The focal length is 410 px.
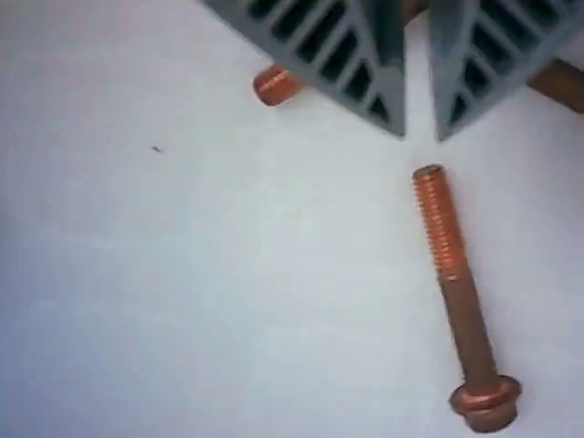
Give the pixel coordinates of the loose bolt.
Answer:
(461,292)

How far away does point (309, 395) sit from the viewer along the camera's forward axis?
0.223 m

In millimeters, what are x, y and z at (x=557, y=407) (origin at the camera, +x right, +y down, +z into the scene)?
(149, 105, 223)

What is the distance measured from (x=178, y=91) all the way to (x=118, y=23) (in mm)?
62

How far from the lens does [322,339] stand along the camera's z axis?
226 mm

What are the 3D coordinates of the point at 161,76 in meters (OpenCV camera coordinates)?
(-0.074, -0.085, 0.256)

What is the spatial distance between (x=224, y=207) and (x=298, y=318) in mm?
75

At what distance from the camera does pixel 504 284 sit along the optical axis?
0.772 ft

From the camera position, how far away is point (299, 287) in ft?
0.757

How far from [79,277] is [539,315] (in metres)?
0.258

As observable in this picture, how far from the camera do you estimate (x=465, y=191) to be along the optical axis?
0.804ft

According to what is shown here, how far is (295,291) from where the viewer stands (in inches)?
9.06

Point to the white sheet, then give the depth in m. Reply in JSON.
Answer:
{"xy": [183, 275], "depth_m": 0.229}

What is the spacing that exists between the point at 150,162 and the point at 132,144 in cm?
1.6

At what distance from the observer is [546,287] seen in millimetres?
236

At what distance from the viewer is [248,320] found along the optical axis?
225 millimetres
